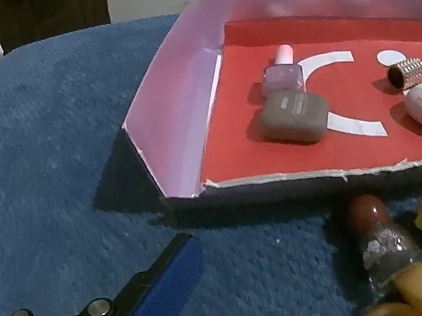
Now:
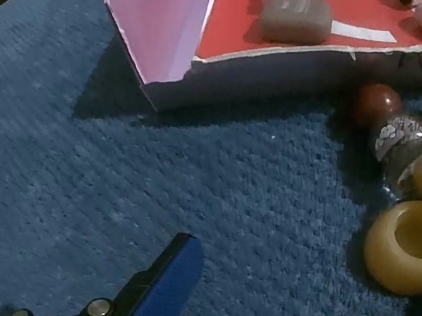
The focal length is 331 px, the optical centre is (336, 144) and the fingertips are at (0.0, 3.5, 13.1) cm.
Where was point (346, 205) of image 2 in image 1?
[339, 301]
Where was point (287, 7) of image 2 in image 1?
[285, 107]
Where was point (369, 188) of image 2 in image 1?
[359, 286]
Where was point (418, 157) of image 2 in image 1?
[398, 270]
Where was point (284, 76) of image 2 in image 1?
[285, 191]
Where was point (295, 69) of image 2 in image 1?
[294, 187]
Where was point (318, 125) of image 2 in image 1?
[316, 228]
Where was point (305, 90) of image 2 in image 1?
[304, 196]
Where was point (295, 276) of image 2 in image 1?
out of view
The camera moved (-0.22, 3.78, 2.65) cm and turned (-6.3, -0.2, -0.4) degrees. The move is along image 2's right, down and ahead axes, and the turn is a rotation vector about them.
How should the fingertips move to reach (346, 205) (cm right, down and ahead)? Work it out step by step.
Match in image 1: (339, 301)
Lens distortion: too large to triangulate
Depth by eye ~ 13.7 cm
Right of the camera = (x - centre x) * depth / focal length = (346 - 336) * 13.7 / 331 = 0.4 cm
Down from the camera = (y - centre y) * depth / focal length = (205 - 144) * 13.7 / 331 = 2.5 cm
From the fingertips = (right, down, depth) - fingertips = (0.4, 2.5, 13.7) - (0.0, 3.5, 13.1) = (0.4, -1.0, 0.6) cm
Between the fingers? maybe
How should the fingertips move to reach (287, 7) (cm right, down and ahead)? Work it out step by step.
Match in image 1: (285, 107)
Lens distortion: too large to triangulate
Depth by eye ~ 20.8 cm
Right of the camera ~ -3.3 cm
Down from the camera ~ -9.2 cm
From the fingertips = (right, down, depth) - fingertips = (-3.3, -9.2, 20.8) - (0.0, 3.5, 13.1) = (-3.3, -12.7, 7.7) cm
Between the fingers? no
